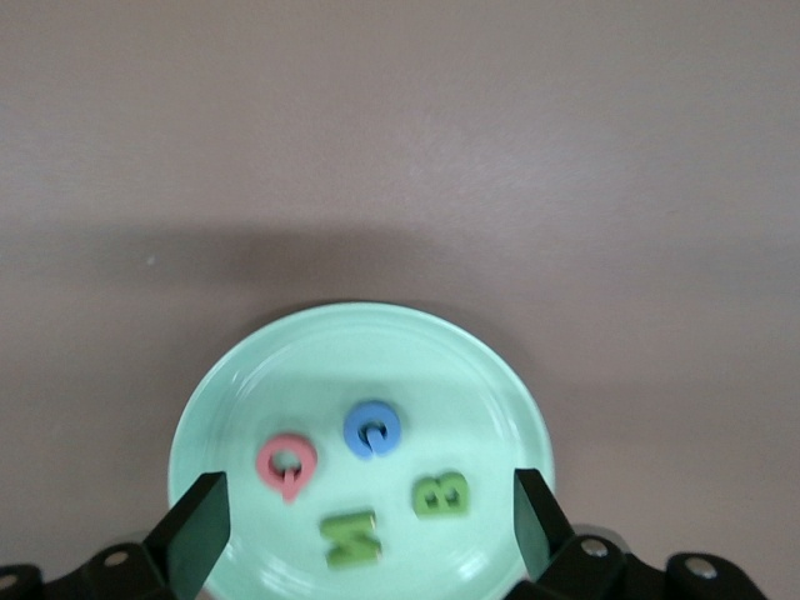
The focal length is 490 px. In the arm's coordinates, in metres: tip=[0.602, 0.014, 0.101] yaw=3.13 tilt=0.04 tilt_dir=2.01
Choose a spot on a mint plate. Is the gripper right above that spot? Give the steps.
Mint plate: pixel (224, 400)
Going straight down, the gripper lands at: (377, 385)
Error right in the image: about -0.079 m
Error up in the image: about -0.003 m
Image right, in the arm's axes = (cos(yaw), sin(yaw)) = (cos(3.13), sin(3.13)) = (-1.000, 0.012)
Image up, in the arm's axes = (-sin(yaw), cos(yaw)) = (-0.012, -1.000)
Move = error right * image right + error up * image up = -0.079 * (-1.000, 0.012) + (-0.003) * (-0.012, -1.000) = (0.079, 0.002) m
Target = tip + move = (0.602, 0.014) + (0.079, 0.002) = (0.681, 0.016) m
Distance to move = sqrt(0.079^2 + 0.002^2) = 0.079 m
Lined up (within 0.02 m)? 0.079 >= 0.02, so no
